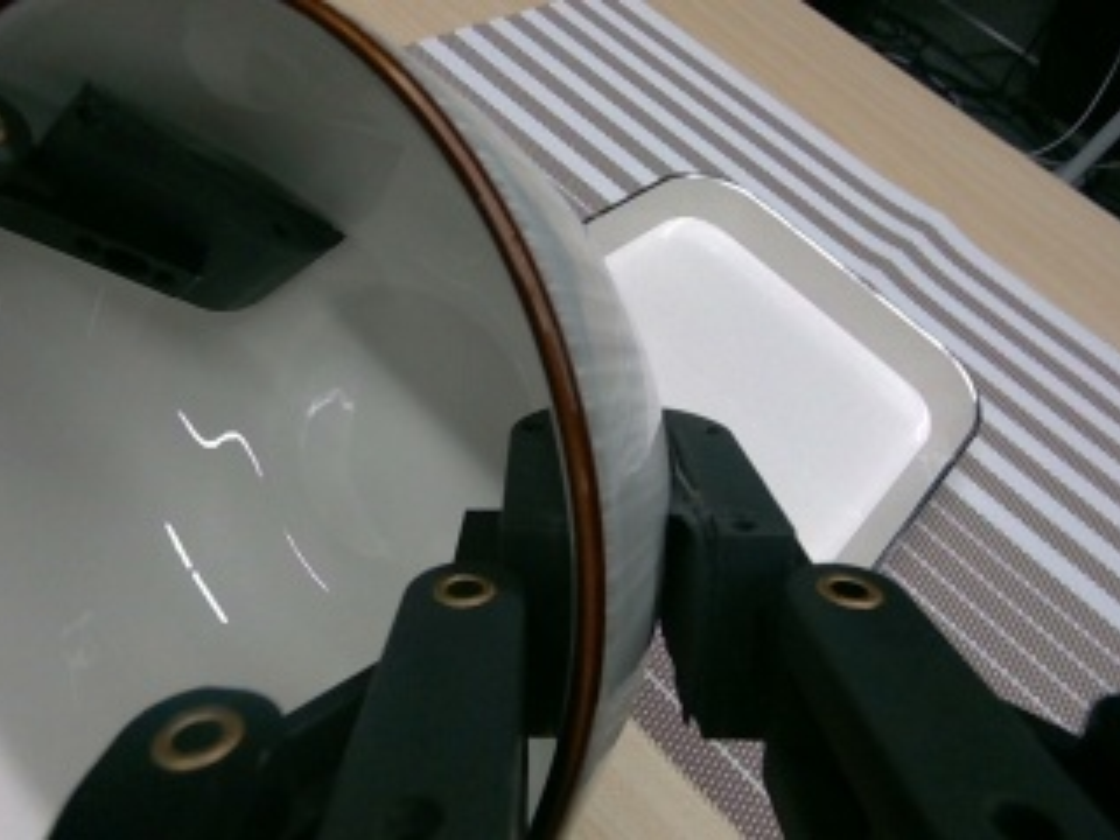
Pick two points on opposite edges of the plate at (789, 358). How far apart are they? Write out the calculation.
Actual span ≈ 15.4 cm
Opposite edges: (627, 202), (924, 499)
Apparent span = √((924 − 627)² + (499 − 202)²) = 420 px
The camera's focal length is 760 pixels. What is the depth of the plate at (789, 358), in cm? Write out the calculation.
Distance = focal length × actual span ÷ apparent span = 760 × 15.4 ÷ 420 = 27.9 cm
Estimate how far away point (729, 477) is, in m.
0.085
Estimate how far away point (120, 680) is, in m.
0.137
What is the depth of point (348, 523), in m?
0.147
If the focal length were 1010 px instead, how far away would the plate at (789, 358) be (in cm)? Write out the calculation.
Distance = focal length × actual span ÷ apparent span = 1010 × 15.4 ÷ 420 = 37.0 cm
